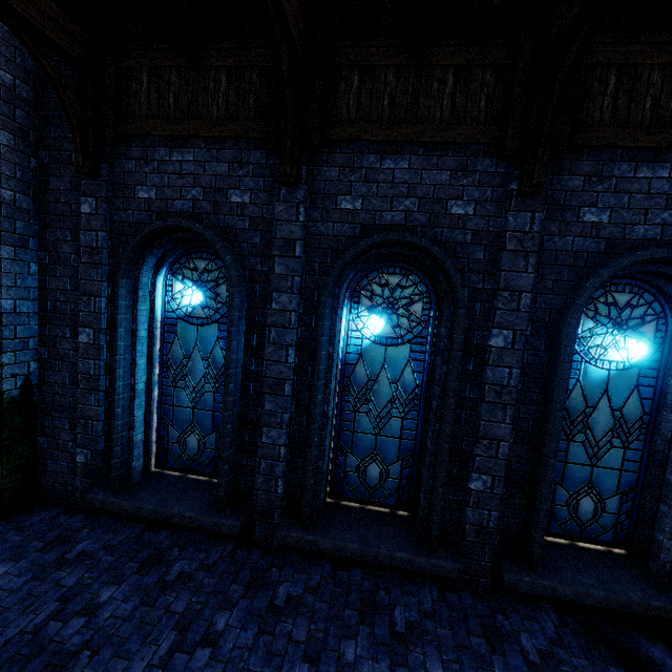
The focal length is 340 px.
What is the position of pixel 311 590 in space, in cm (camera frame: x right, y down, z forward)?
(-33, 336, 443)

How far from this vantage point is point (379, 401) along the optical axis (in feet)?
16.6

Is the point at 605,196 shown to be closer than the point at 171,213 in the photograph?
Yes

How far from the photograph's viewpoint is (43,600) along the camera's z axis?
3.96 metres

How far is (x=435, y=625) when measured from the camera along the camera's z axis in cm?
410

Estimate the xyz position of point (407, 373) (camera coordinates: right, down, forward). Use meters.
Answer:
(1.06, 0.55, 4.96)

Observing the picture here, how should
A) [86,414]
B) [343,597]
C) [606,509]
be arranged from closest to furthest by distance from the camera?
[343,597] → [606,509] → [86,414]

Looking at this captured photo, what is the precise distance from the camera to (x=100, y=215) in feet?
16.3

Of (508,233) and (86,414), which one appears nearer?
(508,233)

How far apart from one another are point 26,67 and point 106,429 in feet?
17.8

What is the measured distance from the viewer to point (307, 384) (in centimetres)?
479

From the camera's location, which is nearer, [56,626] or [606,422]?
[56,626]

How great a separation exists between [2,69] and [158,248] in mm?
3021

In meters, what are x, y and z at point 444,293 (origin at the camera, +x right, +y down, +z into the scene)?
(1.41, -0.55, 4.37)

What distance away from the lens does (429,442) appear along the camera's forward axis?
14.9 ft

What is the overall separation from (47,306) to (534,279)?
23.4 feet

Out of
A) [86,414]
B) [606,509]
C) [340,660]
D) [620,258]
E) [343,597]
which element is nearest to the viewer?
[340,660]

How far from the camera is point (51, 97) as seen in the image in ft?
16.4

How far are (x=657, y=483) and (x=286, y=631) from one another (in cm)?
512

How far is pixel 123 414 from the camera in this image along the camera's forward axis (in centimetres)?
507

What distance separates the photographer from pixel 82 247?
5051mm

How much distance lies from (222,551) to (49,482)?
10.6 feet

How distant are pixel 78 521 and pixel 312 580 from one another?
384cm
